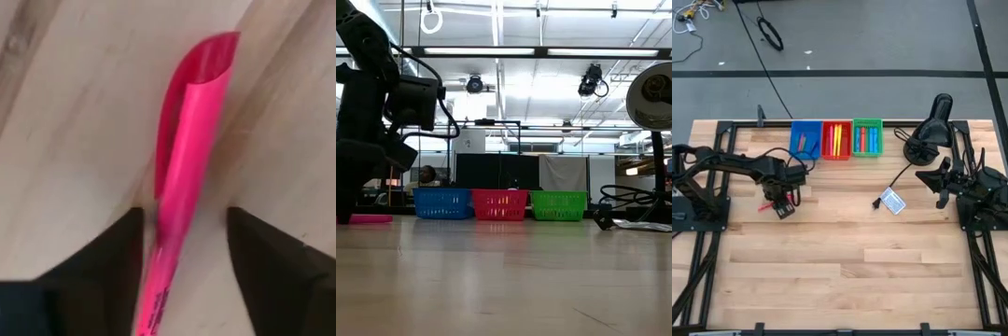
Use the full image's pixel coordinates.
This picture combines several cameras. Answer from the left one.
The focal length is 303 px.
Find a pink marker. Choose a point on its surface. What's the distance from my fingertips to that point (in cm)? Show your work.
Where the fingertips would meet: pixel (188, 223), depth ≈ 11.0 cm
Pink marker: pixel (185, 177), depth ≈ 9.5 cm
Forward = object depth − fingertip depth = 9.5 − 11.0 = -1.5 cm
Right of the fingertips ≈ -0.2 cm
Down from the fingertips ≈ -1.7 cm
Distance = √(forward² + right² + down²) = √((-1.5)² + (-0.2)² + (-1.7)²) = 2.3 cm
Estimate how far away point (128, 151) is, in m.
0.098
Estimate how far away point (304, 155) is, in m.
0.099
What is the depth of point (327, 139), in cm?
9.7
